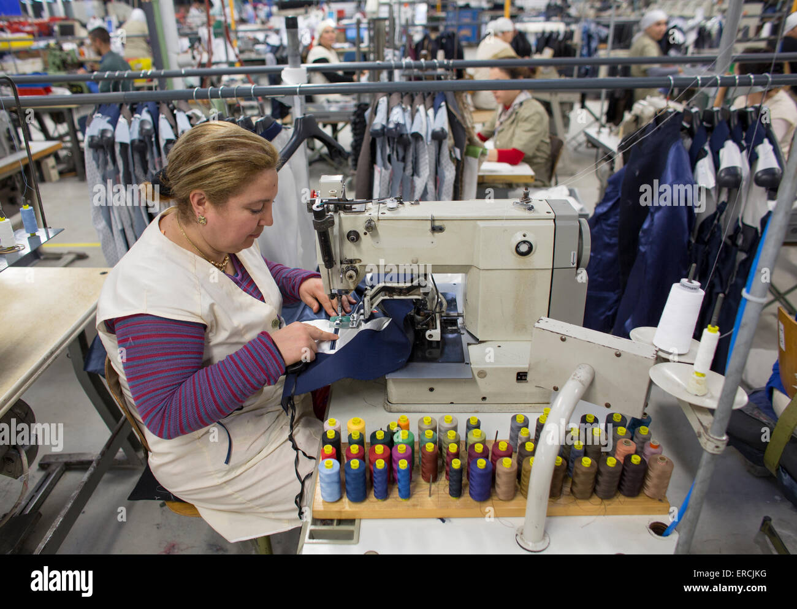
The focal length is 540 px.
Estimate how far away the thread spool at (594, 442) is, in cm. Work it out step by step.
Opposite edges: (599, 426), (595, 461)
Physical span ≈ 8.1 cm
Apparent span = √((599 - 595)² + (461 - 426)²) = 35 px
Depth = focal length × physical span / apparent span = 540 × 8.1 / 35 = 125.0 cm
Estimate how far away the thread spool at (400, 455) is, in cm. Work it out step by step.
Opposite edges: (394, 444), (396, 480)
Physical span ≈ 8.2 cm
Apparent span = √((396 - 394)² + (480 - 444)²) = 36 px
Depth = focal length × physical span / apparent span = 540 × 8.2 / 36 = 123.0 cm
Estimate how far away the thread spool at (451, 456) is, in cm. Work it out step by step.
Opposite edges: (449, 443), (447, 479)
Physical span ≈ 8.3 cm
Apparent span = √((449 - 447)² + (479 - 443)²) = 36 px
Depth = focal length × physical span / apparent span = 540 × 8.3 / 36 = 124.5 cm
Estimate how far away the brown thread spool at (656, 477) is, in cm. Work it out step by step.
Opposite edges: (663, 454), (653, 499)
Physical span ≈ 10.0 cm
Apparent span = √((663 - 653)² + (499 - 454)²) = 46 px
Depth = focal length × physical span / apparent span = 540 × 10.0 / 46 = 117.4 cm
